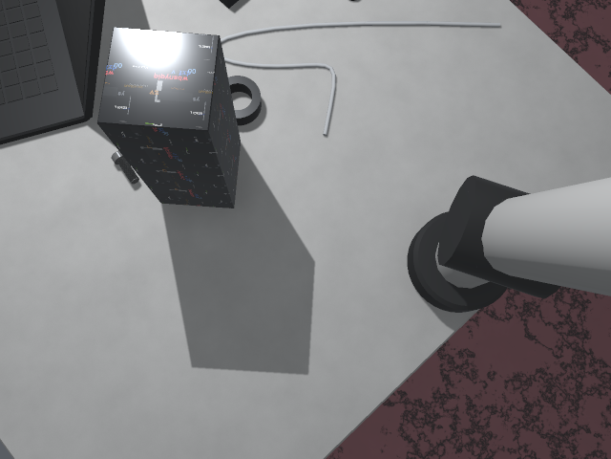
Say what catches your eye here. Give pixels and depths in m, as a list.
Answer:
- box (173, 115): 0.369 m
- bolt (125, 166): 0.554 m

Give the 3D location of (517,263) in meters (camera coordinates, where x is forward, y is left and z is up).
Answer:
(0.335, -0.136, -0.022)

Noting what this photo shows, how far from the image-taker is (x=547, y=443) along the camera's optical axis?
4.431ft

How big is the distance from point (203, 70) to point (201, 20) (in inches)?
10.68

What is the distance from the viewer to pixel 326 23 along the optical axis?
0.61 metres

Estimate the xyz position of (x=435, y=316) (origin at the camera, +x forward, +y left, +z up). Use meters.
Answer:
(0.543, -0.135, -0.090)

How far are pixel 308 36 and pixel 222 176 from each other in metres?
0.25

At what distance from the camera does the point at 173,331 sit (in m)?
0.53

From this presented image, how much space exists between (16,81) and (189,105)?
0.32 meters

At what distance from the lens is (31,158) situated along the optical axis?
0.56 m

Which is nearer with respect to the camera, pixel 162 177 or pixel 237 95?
pixel 162 177

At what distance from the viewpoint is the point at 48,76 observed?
1.885ft

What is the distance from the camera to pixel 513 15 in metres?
0.63

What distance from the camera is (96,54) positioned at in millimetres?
473

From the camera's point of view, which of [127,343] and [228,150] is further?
[127,343]

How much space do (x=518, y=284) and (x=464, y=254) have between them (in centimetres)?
5.2

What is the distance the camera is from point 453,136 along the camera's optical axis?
1.939 ft

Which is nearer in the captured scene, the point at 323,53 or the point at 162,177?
the point at 162,177
